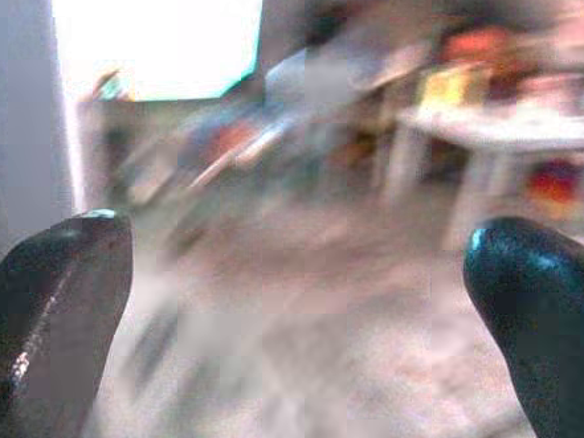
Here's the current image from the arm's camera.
**Question:** How far apart are point (56, 342) and point (37, 348) in real space, point to point?
**Answer:** roughly 4 millimeters

**Question:** What's the camera's distance to point (37, 348)?
**Answer:** 62 millimeters.

**Question:** Need depth of point (61, 253) from the camera.
**Answer:** Approximately 74 millimeters.

**Question:** I'm wondering how far point (61, 253) is from point (574, 437).
**Answer:** About 74 millimeters, straight-line.

**Question:** At what distance from the camera does point (555, 428) appear?
**Answer:** It's roughly 79 millimeters from the lens.

